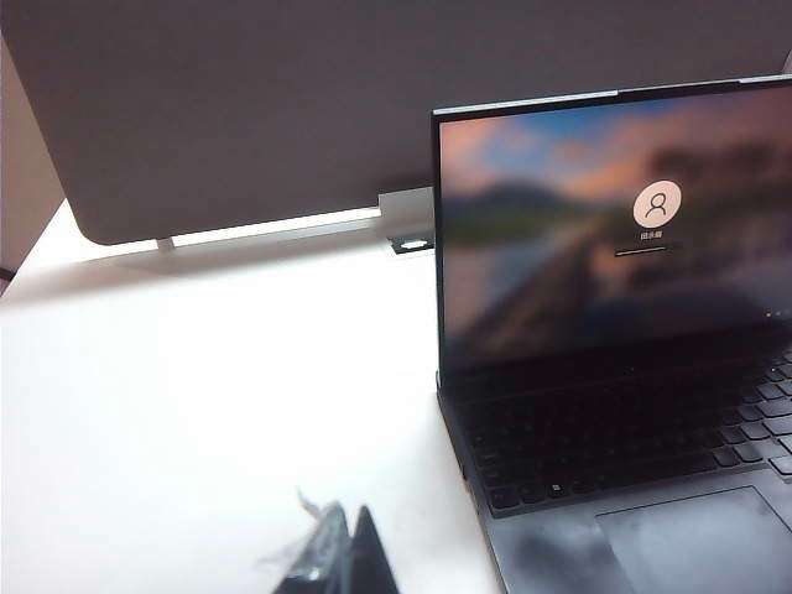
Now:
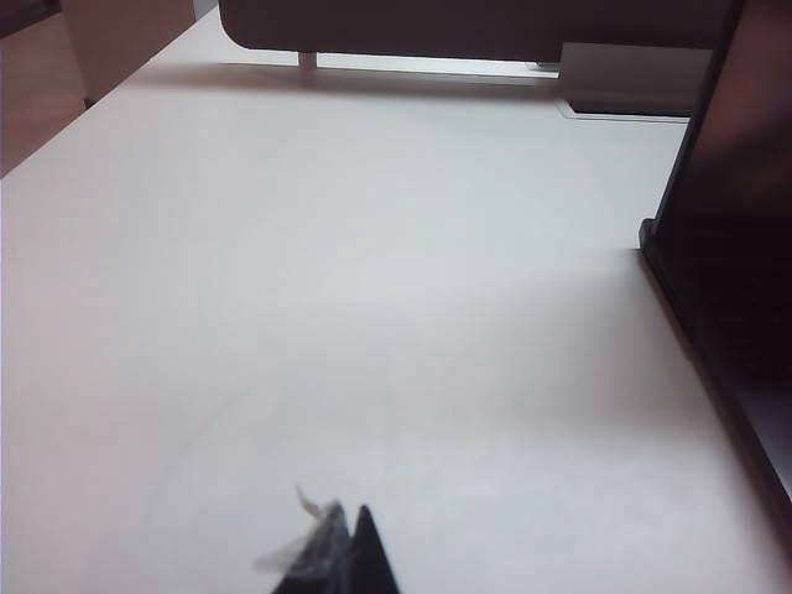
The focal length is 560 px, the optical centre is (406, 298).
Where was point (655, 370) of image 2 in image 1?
[443, 507]
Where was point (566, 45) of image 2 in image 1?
[380, 195]
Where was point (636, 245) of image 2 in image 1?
[437, 387]
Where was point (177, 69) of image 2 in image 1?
[43, 281]
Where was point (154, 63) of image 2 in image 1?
[19, 280]
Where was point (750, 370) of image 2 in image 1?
[497, 499]
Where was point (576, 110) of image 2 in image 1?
[396, 250]
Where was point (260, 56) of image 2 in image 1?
[120, 249]
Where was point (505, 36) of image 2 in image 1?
[330, 196]
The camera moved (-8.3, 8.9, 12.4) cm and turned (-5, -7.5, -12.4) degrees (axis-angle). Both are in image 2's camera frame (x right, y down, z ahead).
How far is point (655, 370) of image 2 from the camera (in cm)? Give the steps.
Same point in image 1: (443, 507)
Lens distortion: small
Without the rotation = (443, 507) rotated by (5, 7.5, 12.4) degrees = (475, 466)
Shift in x = 475 − 655 = -180 px
Pixels from centre = 475 − 406 = 69 px
Depth = (focal length × move right − pixels from centre × move ahead) ÷ shift = (560 × (-8.3) − 69 × 12.4) ÷ (-180) = (-4648 − 855.6) ÷ (-180) = -5503.6 ÷ (-180) = 30.6 cm
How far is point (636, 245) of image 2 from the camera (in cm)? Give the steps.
Same point in image 1: (437, 387)
Lens distortion: small
Without the rotation = (437, 387) rotated by (5, 7.5, 12.4) degrees = (495, 351)
Shift in x = 495 − 636 = -141 px
Pixels from centre = 495 − 406 = 89 px
Depth = (focal length × move right − pixels from centre × move ahead) ÷ shift = (560 × (-8.3) − 89 × 12.4) ÷ (-141) = (-4648 − 1103.6) ÷ (-141) = -5751.6 ÷ (-141) = 40.8 cm
